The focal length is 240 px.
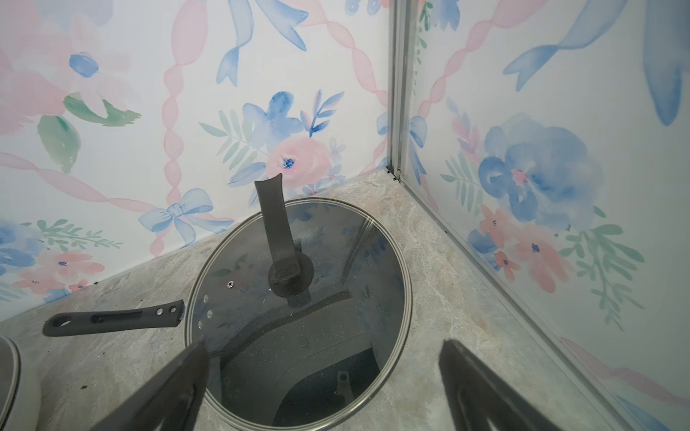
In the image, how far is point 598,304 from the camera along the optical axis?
0.299 meters

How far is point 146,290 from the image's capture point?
497 millimetres

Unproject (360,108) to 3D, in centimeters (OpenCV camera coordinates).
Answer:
(6.8, -22.0, 52.9)

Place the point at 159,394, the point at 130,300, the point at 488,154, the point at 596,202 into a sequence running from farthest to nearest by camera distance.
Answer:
the point at 130,300
the point at 488,154
the point at 596,202
the point at 159,394

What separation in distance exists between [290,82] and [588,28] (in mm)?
392

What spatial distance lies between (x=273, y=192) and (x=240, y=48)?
239 millimetres

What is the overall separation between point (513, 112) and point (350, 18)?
0.302 m

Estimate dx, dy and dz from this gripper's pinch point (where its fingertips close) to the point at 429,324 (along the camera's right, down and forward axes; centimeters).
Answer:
(15.3, 10.5, 27.7)

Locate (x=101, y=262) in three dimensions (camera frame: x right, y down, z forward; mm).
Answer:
(-493, 94, 520)

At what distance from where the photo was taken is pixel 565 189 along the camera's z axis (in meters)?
0.291

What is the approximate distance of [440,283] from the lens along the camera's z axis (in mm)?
410

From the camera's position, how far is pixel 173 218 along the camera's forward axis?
20.61 inches

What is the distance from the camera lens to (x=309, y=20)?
0.402 metres

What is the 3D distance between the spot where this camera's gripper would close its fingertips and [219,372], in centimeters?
27.1

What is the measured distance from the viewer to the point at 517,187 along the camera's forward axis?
34.8 centimetres

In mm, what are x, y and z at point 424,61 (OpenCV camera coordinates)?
(171, -261, 437)

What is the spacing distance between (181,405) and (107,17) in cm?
46.7

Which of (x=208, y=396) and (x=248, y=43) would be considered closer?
(x=208, y=396)

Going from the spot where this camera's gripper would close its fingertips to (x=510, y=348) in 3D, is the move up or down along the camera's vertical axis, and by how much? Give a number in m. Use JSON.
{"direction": "down", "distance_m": 0.122}

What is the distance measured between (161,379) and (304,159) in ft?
1.670

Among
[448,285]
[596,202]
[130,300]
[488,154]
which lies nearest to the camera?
[596,202]

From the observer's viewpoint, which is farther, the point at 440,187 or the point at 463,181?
the point at 440,187

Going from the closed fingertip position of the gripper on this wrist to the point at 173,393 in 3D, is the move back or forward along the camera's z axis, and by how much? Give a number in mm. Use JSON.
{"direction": "back", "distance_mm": 24}

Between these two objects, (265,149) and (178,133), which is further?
(265,149)

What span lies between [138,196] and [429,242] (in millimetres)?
571

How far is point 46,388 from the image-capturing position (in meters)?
0.395

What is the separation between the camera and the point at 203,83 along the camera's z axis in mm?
403
